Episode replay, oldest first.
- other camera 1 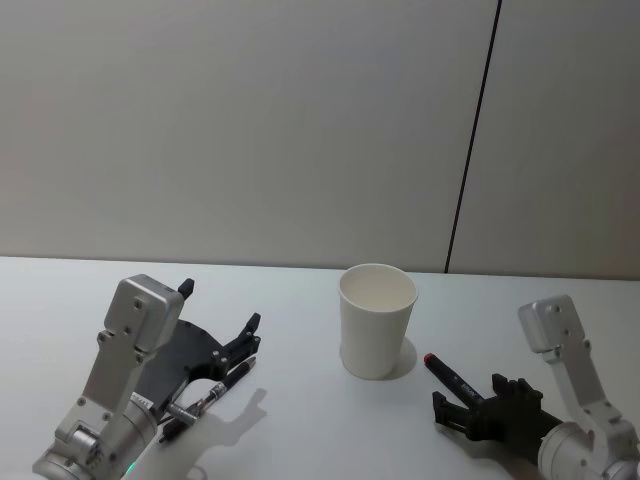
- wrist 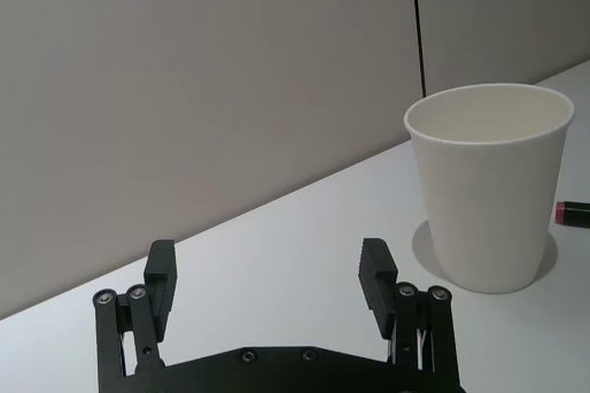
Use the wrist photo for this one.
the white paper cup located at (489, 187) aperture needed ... 8cm.
